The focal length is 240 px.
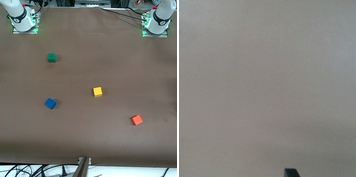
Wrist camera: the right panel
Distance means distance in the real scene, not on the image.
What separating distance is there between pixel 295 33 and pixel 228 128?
0.28m

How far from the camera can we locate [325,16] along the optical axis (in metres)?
0.57

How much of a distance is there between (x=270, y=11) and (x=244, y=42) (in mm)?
93

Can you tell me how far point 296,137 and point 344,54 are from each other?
0.745 ft

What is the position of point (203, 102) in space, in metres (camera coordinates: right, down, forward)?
(-0.157, 0.035, 0.577)

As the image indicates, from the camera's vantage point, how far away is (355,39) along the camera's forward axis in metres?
0.59

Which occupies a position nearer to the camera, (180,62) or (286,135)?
(180,62)

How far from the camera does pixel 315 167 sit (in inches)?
24.91

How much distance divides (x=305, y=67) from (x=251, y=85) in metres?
0.13

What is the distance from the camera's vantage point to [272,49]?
574 mm

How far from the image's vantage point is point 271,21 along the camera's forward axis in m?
0.56

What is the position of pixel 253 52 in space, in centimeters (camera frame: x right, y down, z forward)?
(-3.5, -8.4, 57.0)

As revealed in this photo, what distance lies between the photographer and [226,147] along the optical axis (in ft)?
1.97

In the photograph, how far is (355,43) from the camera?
592mm

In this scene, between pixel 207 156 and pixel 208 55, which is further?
pixel 207 156

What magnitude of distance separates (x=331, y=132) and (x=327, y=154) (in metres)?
0.06

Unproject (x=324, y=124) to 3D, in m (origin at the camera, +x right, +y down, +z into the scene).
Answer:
(0.136, 0.088, 0.617)

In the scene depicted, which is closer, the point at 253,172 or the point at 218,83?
the point at 218,83

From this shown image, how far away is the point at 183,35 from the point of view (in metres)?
0.55

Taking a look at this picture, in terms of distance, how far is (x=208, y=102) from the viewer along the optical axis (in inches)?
22.75

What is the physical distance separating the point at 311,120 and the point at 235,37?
0.894 ft
